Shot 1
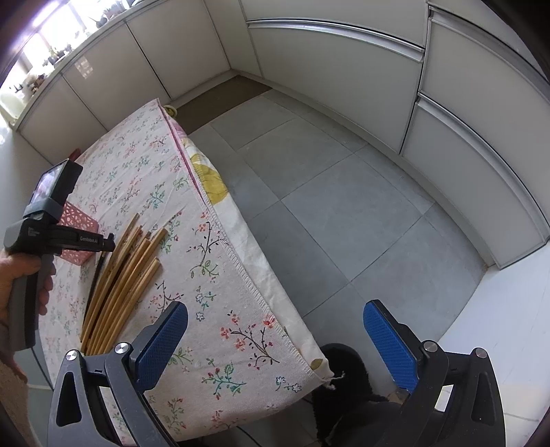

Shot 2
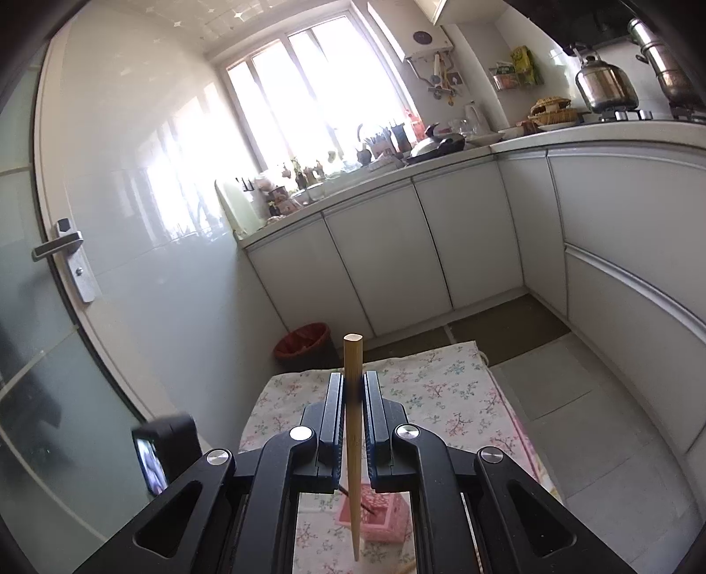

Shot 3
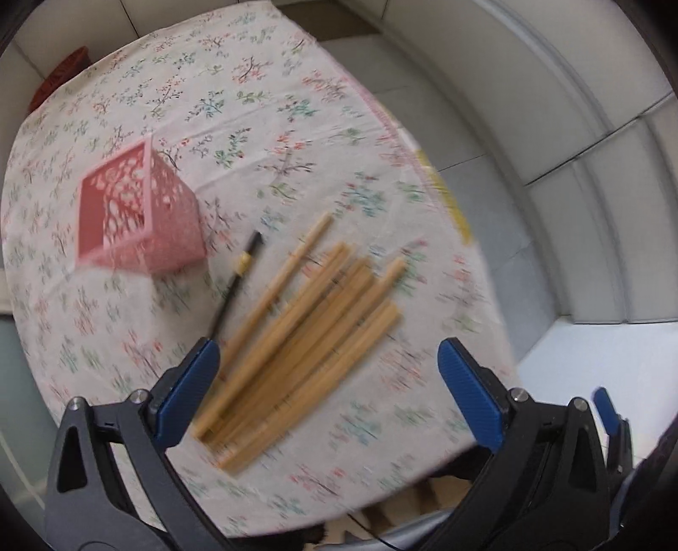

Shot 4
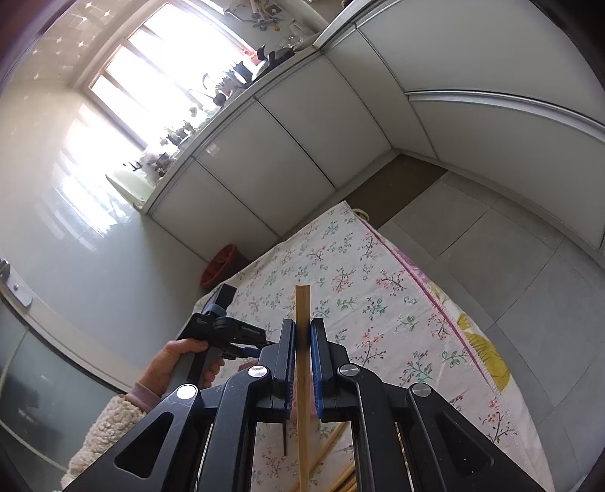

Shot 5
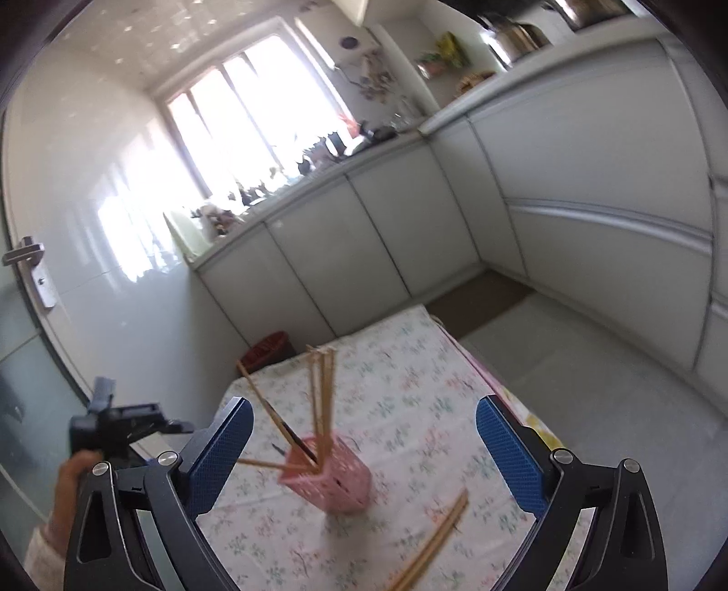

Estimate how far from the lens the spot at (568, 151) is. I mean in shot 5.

It's roughly 0.420 meters from the lens.

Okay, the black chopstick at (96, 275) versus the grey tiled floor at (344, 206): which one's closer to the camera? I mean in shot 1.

Going with the black chopstick.

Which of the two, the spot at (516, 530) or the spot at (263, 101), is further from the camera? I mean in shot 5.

The spot at (263, 101) is farther.

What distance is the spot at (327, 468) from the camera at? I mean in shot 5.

Looks like 0.279 meters.

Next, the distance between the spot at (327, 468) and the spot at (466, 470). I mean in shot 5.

roughly 0.164 meters

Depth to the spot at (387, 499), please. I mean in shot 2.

0.317 meters or so.

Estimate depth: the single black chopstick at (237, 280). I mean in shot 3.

The single black chopstick at (237, 280) sits about 0.225 meters away.

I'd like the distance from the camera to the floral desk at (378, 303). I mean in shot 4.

0.351 meters or so.

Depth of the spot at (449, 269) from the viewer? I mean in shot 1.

0.427 meters.

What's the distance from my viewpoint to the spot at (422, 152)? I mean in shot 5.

Somewhere near 1.046 meters.

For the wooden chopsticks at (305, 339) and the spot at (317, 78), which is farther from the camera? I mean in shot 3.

The spot at (317, 78) is the farther one.

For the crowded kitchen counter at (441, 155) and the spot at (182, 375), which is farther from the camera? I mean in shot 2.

The crowded kitchen counter at (441, 155).

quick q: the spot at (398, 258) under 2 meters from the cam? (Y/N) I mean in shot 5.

Y

